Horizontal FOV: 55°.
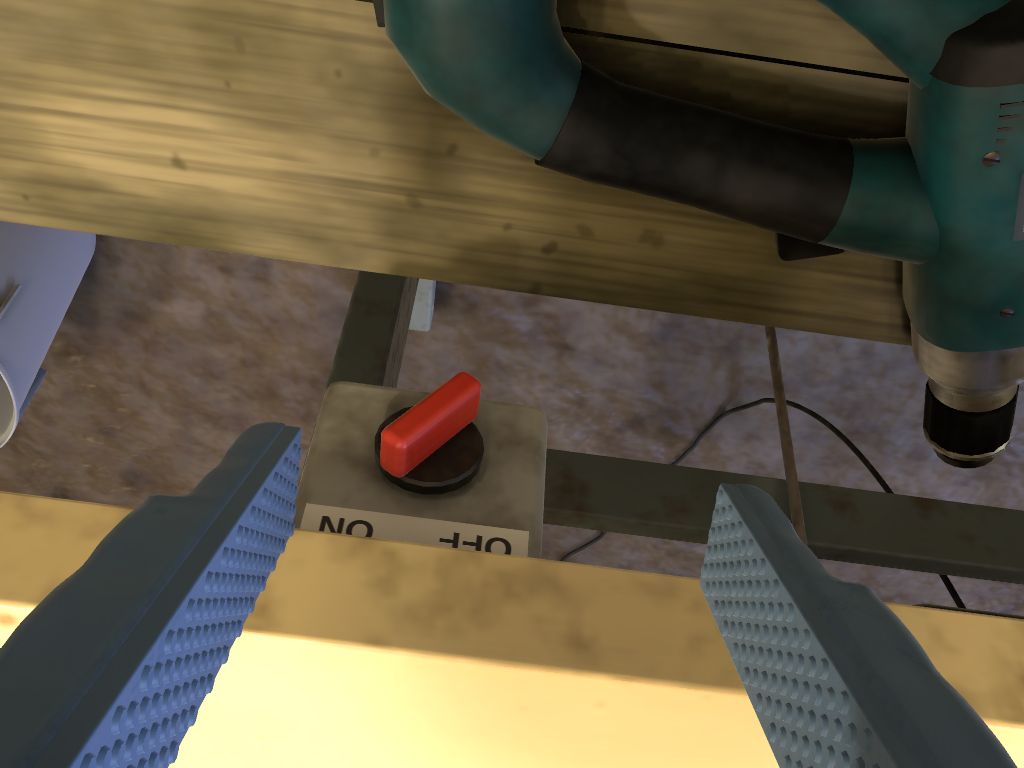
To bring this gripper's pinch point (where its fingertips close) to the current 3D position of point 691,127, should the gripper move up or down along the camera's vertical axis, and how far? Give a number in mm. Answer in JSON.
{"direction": "up", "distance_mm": 122}

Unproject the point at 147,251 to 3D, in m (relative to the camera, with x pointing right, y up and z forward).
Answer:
(-0.424, 0.154, 1.135)

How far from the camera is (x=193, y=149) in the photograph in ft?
1.412

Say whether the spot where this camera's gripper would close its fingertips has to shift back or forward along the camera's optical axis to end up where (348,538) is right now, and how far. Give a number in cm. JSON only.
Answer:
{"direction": "forward", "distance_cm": 7.1}

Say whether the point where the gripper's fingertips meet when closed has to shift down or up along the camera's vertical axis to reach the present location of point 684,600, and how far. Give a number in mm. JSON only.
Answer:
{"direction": "down", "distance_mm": 35}

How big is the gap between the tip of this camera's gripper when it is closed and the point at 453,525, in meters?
0.101

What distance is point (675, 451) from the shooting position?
1319 millimetres

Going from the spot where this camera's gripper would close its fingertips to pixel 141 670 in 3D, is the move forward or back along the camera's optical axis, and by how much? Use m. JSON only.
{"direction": "back", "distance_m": 0.095}

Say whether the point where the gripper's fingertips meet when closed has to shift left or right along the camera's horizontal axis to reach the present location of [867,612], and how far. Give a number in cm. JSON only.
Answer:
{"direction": "right", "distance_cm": 5.6}

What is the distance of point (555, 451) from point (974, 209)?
0.415 m

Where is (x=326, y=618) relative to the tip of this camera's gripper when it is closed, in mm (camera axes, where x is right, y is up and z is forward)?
(-48, -36, 52)

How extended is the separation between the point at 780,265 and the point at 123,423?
44.04 inches

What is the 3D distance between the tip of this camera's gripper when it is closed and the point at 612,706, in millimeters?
92

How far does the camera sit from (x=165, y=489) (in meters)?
1.447

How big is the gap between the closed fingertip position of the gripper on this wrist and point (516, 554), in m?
0.097

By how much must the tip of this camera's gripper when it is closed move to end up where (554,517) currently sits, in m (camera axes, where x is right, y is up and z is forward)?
(0.032, -0.069, 0.487)

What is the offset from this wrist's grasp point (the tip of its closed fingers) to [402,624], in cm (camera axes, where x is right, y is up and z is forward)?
(-2.8, -3.8, 5.3)

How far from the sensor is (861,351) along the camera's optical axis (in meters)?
1.174

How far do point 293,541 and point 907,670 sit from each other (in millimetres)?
181

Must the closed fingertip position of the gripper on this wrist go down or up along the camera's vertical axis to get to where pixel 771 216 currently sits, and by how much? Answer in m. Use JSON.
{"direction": "up", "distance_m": 0.091}
